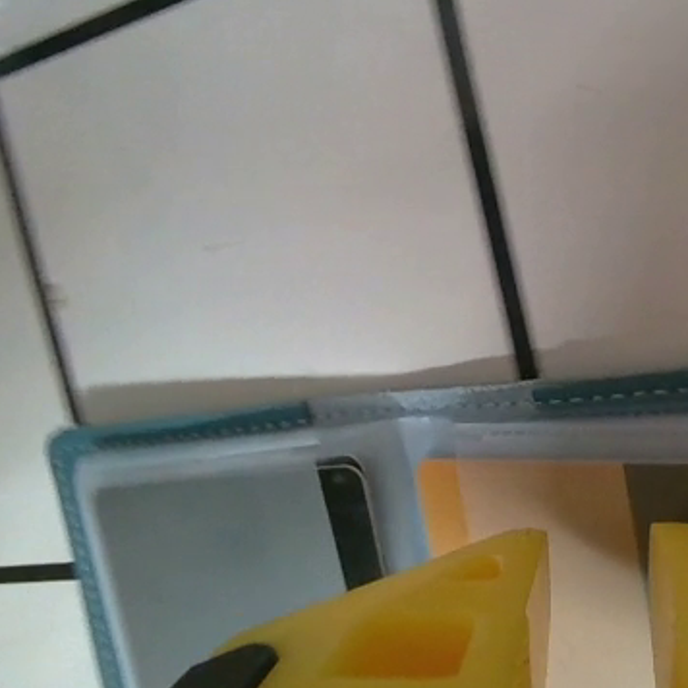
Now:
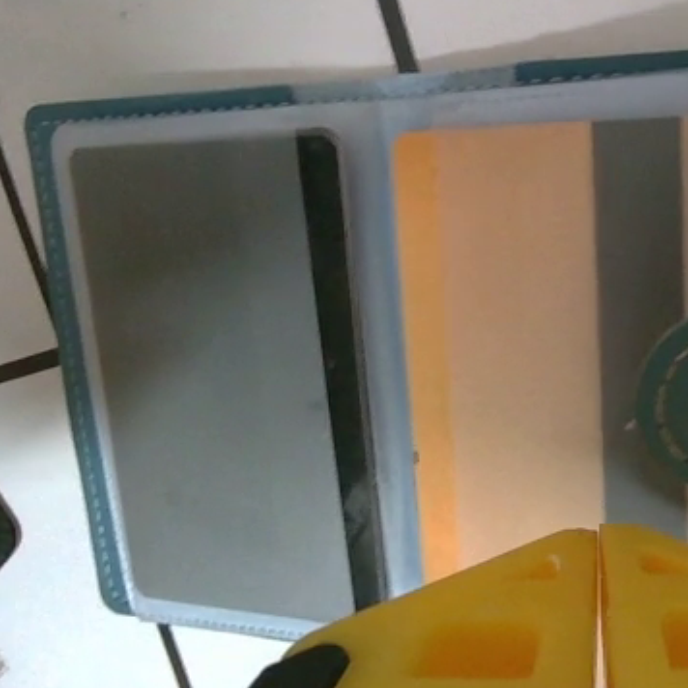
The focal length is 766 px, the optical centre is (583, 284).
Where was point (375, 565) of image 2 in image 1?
out of view
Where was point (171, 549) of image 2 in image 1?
out of view
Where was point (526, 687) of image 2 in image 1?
on the gripper
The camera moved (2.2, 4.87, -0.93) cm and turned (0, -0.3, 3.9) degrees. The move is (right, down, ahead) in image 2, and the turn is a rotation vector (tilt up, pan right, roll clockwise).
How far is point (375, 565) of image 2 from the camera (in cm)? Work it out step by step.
Same point in image 1: out of view, so can't triangulate
Depth by eye ≈ 13.1 cm
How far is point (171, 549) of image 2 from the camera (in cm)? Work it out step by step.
Same point in image 1: out of view, so can't triangulate
Depth by eye ≈ 14.5 cm
